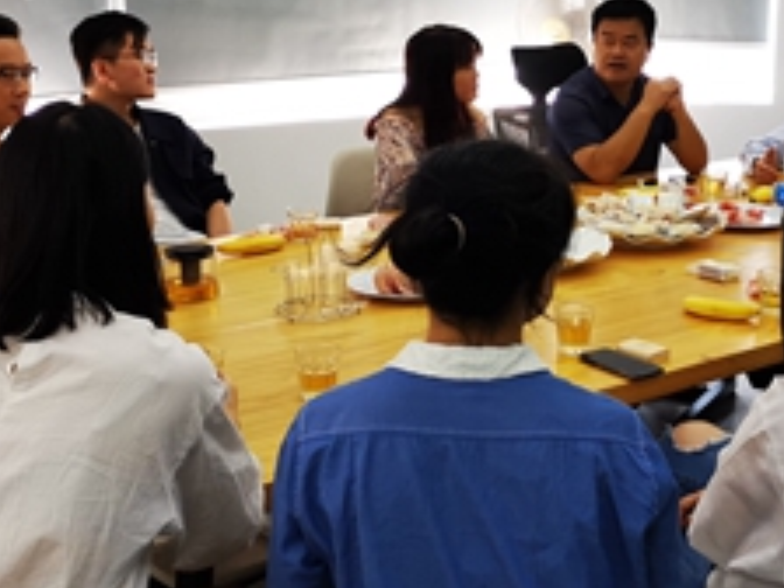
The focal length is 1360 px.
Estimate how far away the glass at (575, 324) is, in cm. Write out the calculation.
Edges: (574, 301), (574, 354)
Physical span: about 9.3 cm
Apparent span = 354 - 301 = 53 px
Depth = focal length * physical span / apparent span = 1360 * 9.3 / 53 = 238.6 cm
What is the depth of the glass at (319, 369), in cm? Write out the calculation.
Edges: (309, 339), (309, 400)
Physical span: about 9.7 cm
Apparent span = 400 - 339 = 61 px
Depth = focal length * physical span / apparent span = 1360 * 9.7 / 61 = 216.3 cm
